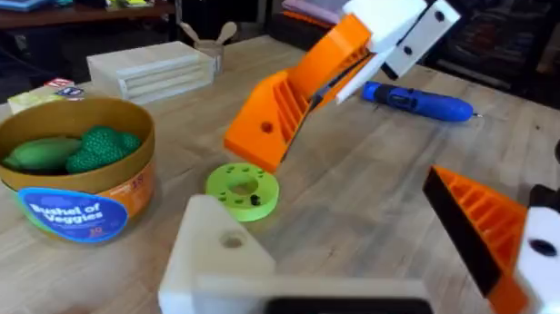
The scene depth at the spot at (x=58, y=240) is 0.324 meters.
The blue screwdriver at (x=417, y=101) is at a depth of 0.637 meters.
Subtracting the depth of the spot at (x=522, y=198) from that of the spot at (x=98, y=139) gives -0.191 meters.
